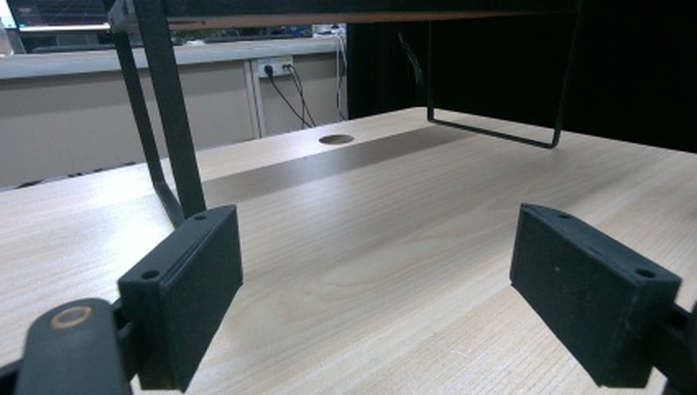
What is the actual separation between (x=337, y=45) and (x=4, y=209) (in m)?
1.478

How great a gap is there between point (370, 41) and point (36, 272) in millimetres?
1457

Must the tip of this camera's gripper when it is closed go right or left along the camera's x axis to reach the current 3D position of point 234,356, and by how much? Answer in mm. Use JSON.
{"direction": "left", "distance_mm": 64}

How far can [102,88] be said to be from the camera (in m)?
1.156

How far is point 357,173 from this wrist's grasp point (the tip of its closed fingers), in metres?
0.279

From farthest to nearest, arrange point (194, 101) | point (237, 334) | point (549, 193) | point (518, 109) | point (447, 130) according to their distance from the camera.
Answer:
point (194, 101), point (518, 109), point (447, 130), point (549, 193), point (237, 334)

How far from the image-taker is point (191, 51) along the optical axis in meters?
1.254

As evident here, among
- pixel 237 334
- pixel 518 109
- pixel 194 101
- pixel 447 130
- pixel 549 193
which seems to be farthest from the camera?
pixel 194 101

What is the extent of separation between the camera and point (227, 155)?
18.49 inches

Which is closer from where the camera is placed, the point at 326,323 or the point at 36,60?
the point at 326,323

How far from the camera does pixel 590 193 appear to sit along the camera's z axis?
32.5 centimetres

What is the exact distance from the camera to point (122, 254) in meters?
0.257

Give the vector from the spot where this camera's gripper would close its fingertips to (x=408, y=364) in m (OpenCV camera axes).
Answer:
(0.018, 0.068, 0.048)

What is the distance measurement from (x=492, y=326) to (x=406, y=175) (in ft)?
0.720

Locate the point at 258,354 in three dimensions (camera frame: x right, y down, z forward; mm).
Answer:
(-43, 75, 170)

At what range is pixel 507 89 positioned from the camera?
0.978 metres

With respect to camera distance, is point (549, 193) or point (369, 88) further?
point (369, 88)

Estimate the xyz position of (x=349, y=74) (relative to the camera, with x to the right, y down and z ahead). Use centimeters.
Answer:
(0.2, -56.3, 162.8)

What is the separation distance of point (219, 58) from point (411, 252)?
1.277 meters

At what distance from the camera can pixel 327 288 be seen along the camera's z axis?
0.699 ft

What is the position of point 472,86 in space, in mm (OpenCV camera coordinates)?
(368, -333, 1058)

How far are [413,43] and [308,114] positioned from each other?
551 millimetres

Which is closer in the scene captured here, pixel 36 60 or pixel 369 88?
pixel 36 60

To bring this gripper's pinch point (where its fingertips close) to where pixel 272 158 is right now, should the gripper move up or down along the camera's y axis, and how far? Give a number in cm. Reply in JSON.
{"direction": "up", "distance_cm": 5.7}

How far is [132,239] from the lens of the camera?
10.88 inches

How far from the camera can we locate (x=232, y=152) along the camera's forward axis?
0.479 m
